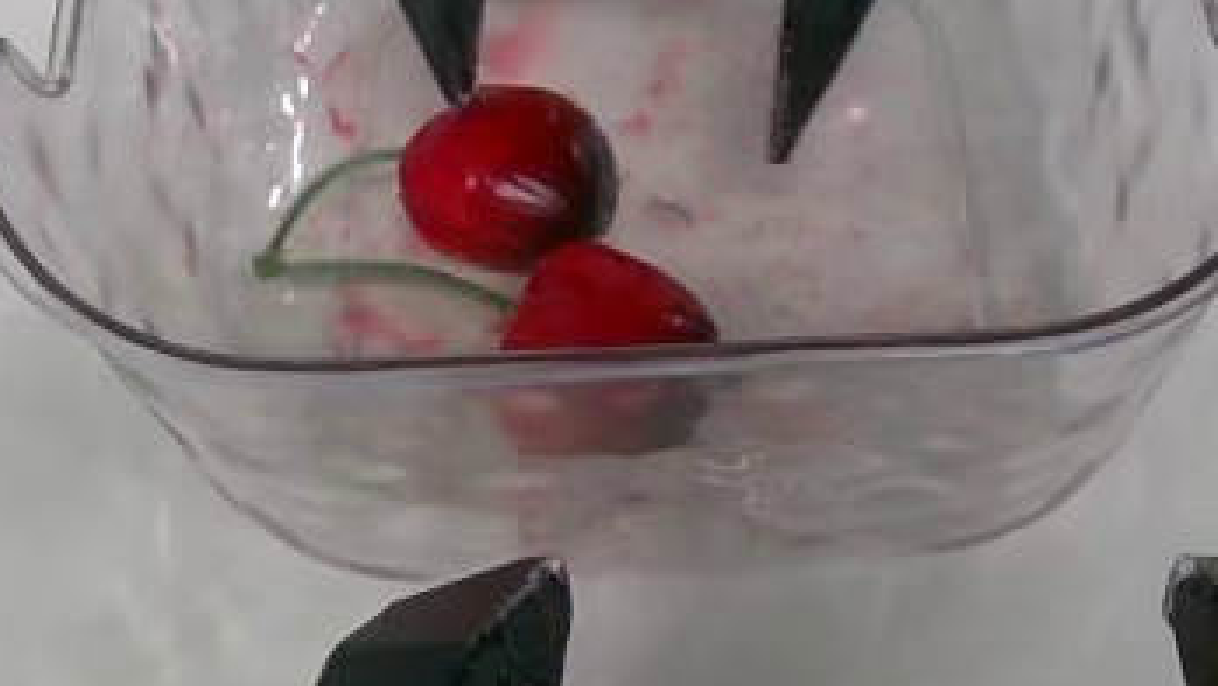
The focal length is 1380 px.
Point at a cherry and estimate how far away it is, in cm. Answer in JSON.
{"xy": [505, 176], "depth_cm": 19.7}
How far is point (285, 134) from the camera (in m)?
0.223
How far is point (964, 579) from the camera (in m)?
0.195
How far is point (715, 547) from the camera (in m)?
0.195
